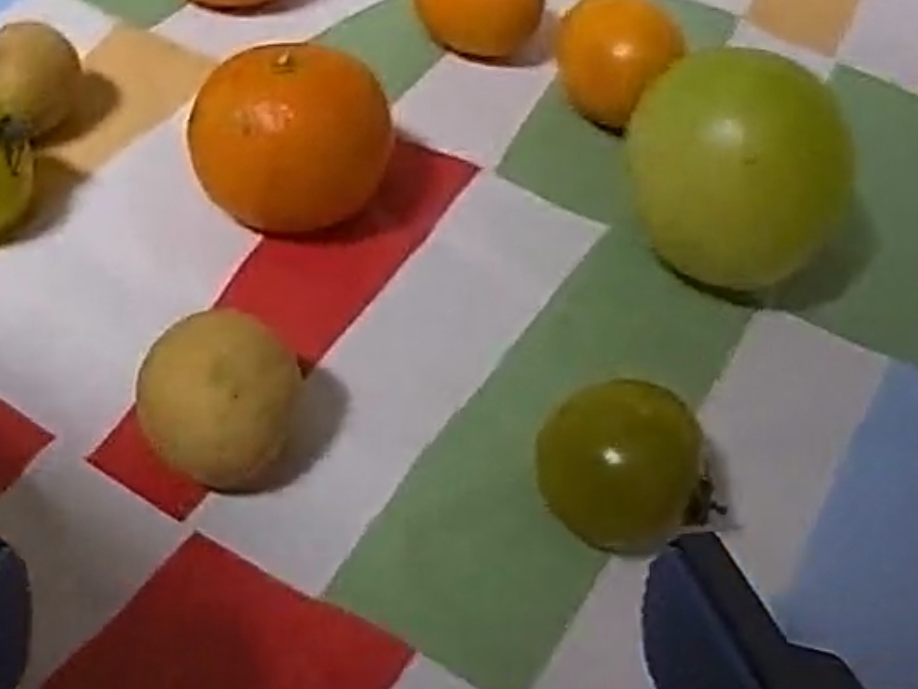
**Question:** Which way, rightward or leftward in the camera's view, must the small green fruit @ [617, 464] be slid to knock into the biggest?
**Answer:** leftward

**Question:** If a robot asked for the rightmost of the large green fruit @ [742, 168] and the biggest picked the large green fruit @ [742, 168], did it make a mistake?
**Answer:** no

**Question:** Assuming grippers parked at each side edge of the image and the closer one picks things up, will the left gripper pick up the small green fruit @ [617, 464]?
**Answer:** no

